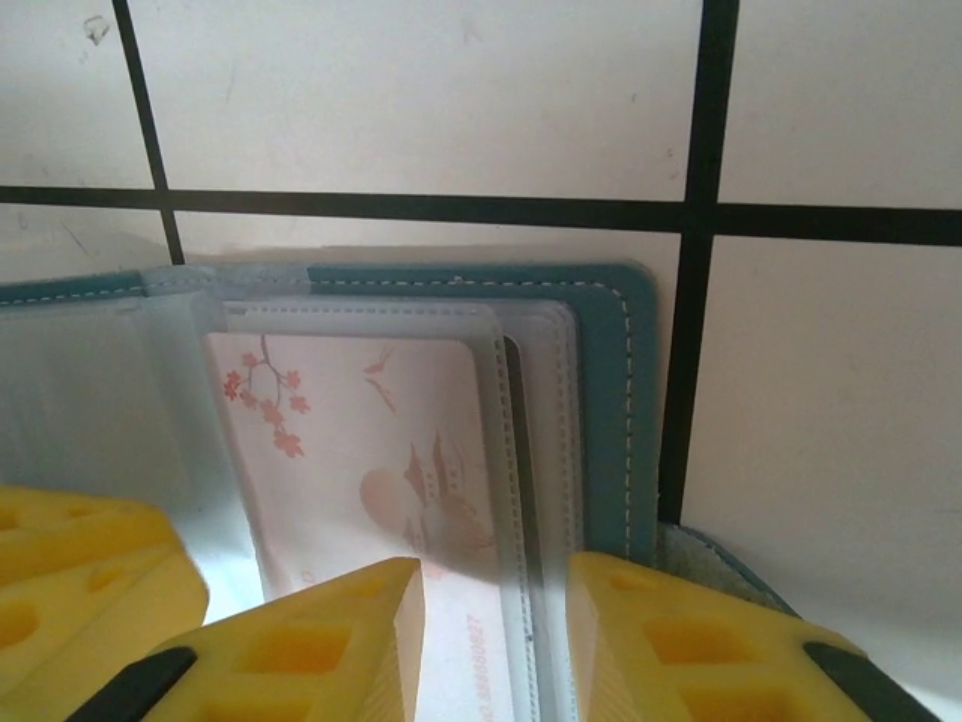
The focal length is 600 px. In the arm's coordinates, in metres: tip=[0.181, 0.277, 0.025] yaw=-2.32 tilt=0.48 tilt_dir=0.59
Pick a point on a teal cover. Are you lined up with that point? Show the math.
Teal cover: at (609, 408)
Spot straight below the gripper: (505, 570)
Gap right in the image ~ 0.014 m
Gap up in the image ~ 0.029 m
Image right, in the arm's axes = (cos(yaw), sin(yaw)) = (cos(-2.32), sin(-2.32)) = (-0.681, -0.732)
Image up, in the arm's axes = (-sin(yaw), cos(yaw)) = (0.732, -0.681)
Move = gap right * image right + gap up * image up = 0.014 * (-0.681, -0.732) + 0.029 * (0.732, -0.681) = (0.012, -0.030) m
New position = tip + move = (0.181, 0.277) + (0.012, -0.030) = (0.193, 0.247) m
Distance to move = sqrt(0.012**2 + (-0.030)**2) = 0.032 m
Lined up (within 0.02 m)? 0.032 >= 0.02, so no
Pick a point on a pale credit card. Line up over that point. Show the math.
Pale credit card: at (361, 436)
Spot straight below the gripper: (505, 570)
Gap right in the image ~ -0.025 m
Gap up in the image ~ 0.021 m
Image right, in the arm's axes = (cos(yaw), sin(yaw)) = (cos(-2.32), sin(-2.32)) = (-0.681, -0.732)
Image up, in the arm's axes = (-sin(yaw), cos(yaw)) = (0.732, -0.681)
Move = gap right * image right + gap up * image up = -0.025 * (-0.681, -0.732) + 0.021 * (0.732, -0.681) = (0.032, 0.004) m
New position = tip + move = (0.181, 0.277) + (0.032, 0.004) = (0.213, 0.281) m
Distance to move = sqrt(0.032**2 + 0.004**2) = 0.032 m
Lined up before moving (within 0.02 m)? 0.032 >= 0.02, so no
